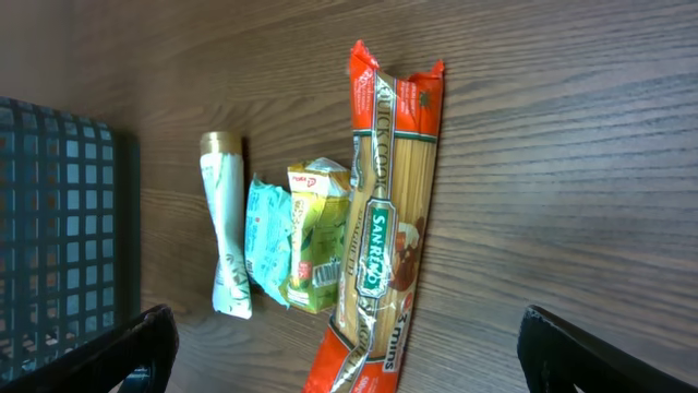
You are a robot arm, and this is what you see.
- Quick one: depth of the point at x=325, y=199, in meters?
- The point at x=325, y=199 lies at roughly 0.307 meters from the camera.
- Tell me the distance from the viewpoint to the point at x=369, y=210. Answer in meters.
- The point at x=369, y=210 has a depth from the camera of 0.275 meters.
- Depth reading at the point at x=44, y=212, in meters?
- The image puts the point at x=44, y=212 at a depth of 0.457 meters.
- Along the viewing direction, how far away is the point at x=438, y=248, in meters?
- The camera is separated from the point at x=438, y=248 by 0.300 meters.
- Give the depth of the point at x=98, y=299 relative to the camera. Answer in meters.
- Relative to the camera, the point at x=98, y=299 sits at a depth of 0.512 meters.
